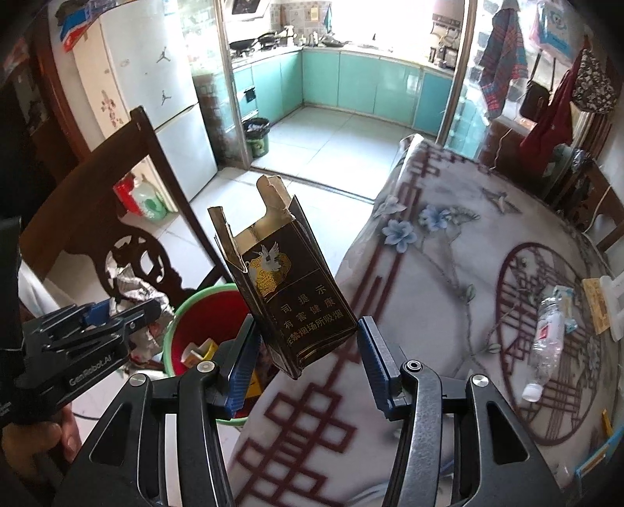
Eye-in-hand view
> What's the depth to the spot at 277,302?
10.4cm
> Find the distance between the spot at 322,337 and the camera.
10.5cm
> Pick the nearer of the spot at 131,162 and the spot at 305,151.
The spot at 131,162
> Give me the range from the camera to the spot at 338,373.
25.3cm
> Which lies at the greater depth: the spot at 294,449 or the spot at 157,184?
The spot at 157,184
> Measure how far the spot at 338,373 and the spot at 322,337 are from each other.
18.1cm
